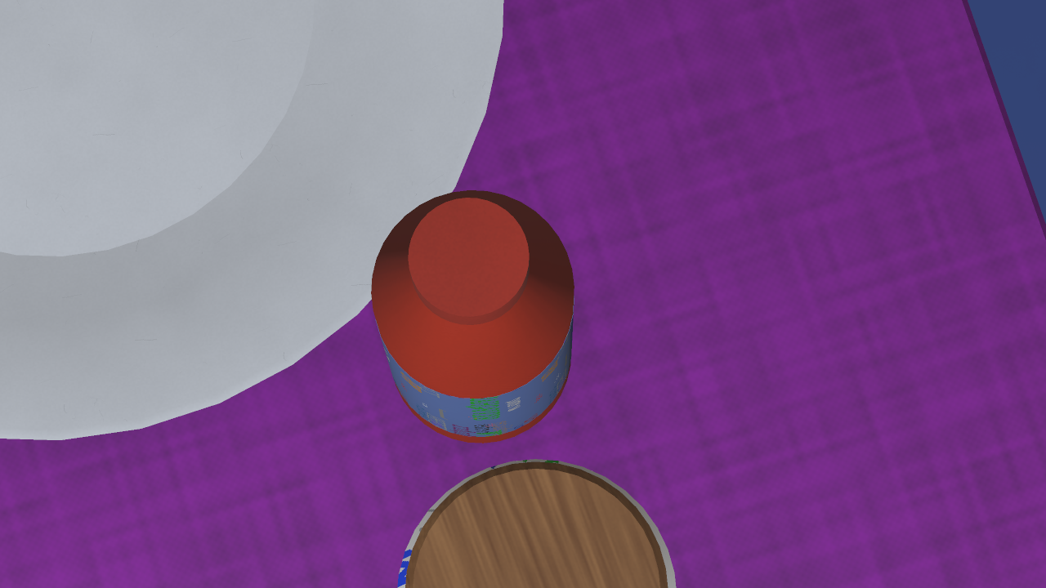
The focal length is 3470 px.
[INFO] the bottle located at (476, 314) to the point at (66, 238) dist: 20.3 centimeters.
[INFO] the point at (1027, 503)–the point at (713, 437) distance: 9.3 centimeters.
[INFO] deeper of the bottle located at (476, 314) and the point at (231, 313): The point at (231, 313).
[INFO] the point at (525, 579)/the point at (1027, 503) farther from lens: The point at (1027, 503).
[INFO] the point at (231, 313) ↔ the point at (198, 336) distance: 1.2 centimeters.
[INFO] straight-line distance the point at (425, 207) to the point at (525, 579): 10.6 centimeters.
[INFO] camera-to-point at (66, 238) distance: 101.8 centimeters.
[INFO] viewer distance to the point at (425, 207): 90.6 centimeters.
